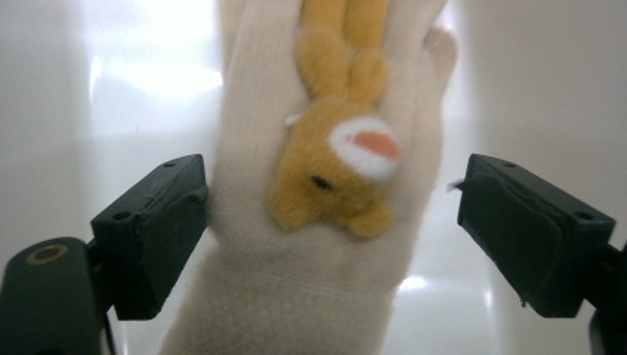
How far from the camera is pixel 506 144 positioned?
0.168 m

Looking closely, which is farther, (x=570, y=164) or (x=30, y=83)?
(x=570, y=164)

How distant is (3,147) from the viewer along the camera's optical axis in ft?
0.452

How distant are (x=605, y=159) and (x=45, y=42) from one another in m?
0.289

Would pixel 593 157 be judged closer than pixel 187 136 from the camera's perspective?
No

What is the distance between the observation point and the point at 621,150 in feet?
0.585

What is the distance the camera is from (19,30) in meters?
0.142

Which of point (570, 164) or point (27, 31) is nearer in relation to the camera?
point (27, 31)

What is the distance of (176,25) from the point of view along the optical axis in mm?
151

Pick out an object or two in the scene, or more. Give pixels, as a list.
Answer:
- tan plush rabbit (336,159)
- cream knitted glove (296,244)

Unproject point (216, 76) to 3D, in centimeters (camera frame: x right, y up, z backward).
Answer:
(-4.6, 4.8, -15.2)

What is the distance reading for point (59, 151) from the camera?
0.141m

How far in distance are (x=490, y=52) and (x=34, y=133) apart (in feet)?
0.735

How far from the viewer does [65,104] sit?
0.143 metres

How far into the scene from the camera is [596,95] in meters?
0.178

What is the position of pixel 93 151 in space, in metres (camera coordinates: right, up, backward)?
(-0.099, 0.012, -0.143)

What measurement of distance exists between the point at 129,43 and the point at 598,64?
0.247m

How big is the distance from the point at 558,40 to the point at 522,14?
25 mm
